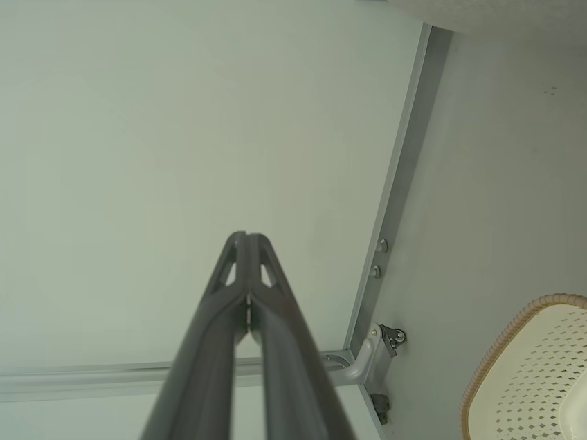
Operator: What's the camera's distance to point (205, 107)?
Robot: Around 62.9 cm.
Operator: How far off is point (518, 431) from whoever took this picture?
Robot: Around 47.1 cm.
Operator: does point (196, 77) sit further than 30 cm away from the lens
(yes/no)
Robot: Yes.
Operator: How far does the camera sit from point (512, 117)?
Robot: Around 56.6 cm.
